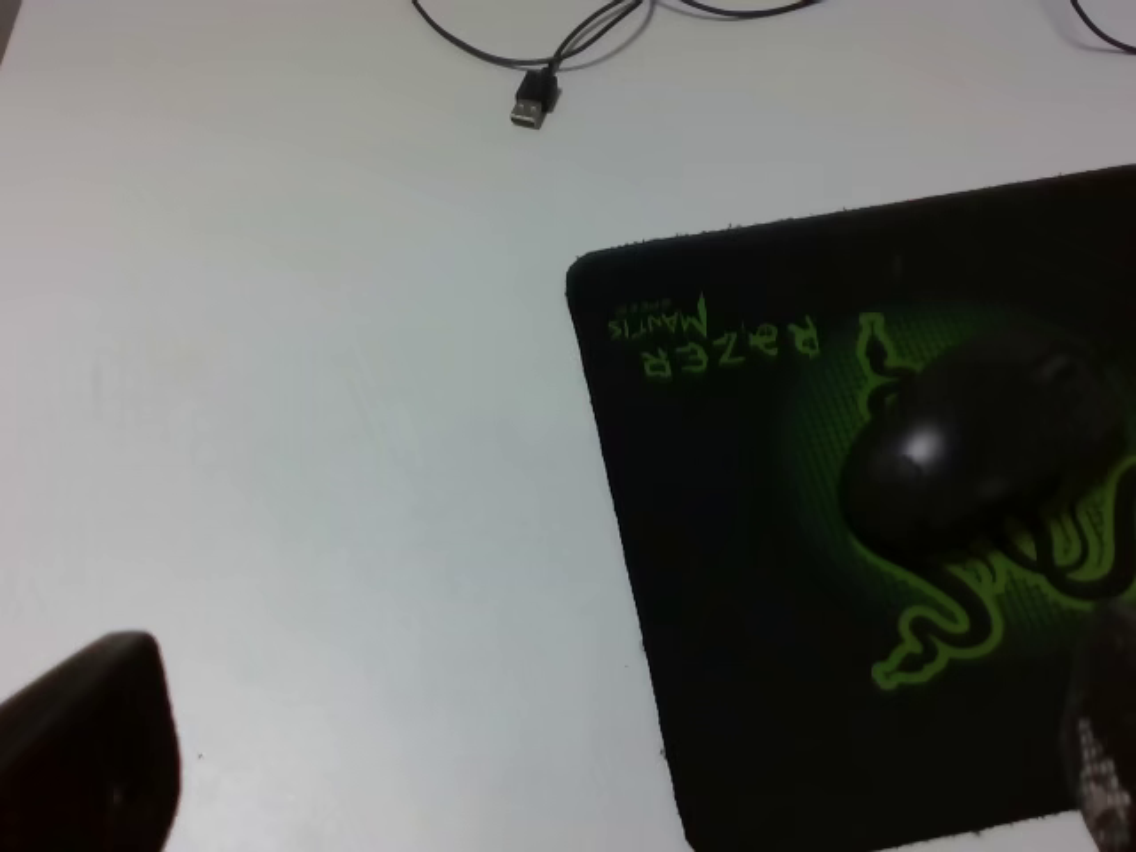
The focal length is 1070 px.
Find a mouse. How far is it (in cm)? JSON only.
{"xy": [968, 446], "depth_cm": 35.7}
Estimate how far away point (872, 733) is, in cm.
34.5
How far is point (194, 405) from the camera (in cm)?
42.0
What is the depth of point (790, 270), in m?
0.444
